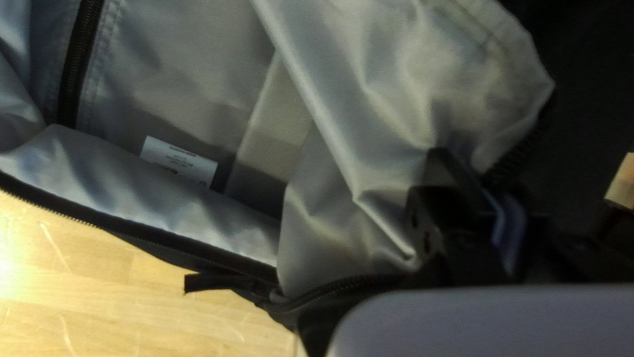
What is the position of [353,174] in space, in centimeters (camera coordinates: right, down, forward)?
(1.2, -0.1, 16.4)

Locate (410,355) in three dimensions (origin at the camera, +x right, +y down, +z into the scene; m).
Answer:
(0.013, 0.026, 0.072)

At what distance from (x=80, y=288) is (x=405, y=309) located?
1.029 feet

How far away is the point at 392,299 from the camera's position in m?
0.081

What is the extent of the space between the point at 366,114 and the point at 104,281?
25.4cm

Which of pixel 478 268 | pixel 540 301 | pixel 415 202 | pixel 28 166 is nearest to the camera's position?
pixel 540 301

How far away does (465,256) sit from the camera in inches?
4.46

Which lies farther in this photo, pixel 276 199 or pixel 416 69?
pixel 276 199

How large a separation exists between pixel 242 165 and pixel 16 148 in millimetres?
123

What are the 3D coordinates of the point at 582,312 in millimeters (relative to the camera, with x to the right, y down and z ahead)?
(41, 21, 81)

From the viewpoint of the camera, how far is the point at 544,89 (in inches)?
6.03

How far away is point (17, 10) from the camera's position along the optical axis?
0.226m

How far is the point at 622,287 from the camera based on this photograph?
0.087m

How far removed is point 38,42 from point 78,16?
2.6cm

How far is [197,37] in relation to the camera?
27.5cm

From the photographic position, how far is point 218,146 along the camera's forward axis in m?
0.291

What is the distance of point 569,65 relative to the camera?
269 millimetres

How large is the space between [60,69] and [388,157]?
0.656ft

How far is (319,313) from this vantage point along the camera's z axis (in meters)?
0.107

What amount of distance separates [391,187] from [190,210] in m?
0.133

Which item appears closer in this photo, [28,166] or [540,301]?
[540,301]

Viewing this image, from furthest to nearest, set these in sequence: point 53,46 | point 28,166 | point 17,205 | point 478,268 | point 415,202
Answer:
point 17,205
point 53,46
point 28,166
point 415,202
point 478,268

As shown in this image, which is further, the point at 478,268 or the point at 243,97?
the point at 243,97
